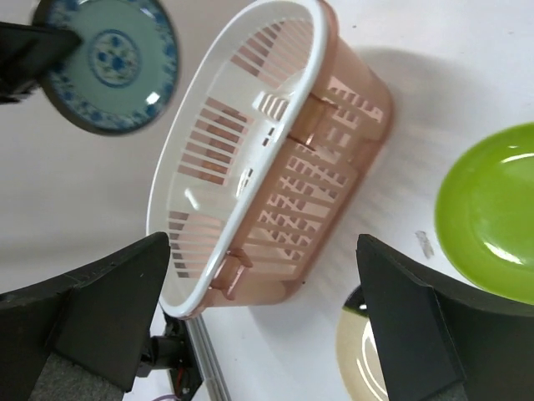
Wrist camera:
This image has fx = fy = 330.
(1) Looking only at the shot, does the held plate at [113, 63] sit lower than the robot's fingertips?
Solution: No.
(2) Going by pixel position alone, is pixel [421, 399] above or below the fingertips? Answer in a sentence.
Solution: In the 2D image, pixel [421, 399] is below the fingertips.
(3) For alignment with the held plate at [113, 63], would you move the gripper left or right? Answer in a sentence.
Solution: To bring the tool in line with the held plate at [113, 63], nudge it left.
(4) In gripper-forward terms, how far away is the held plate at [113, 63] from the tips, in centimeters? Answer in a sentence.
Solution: The axial distance from the jaws to the held plate at [113, 63] is 22.4cm.
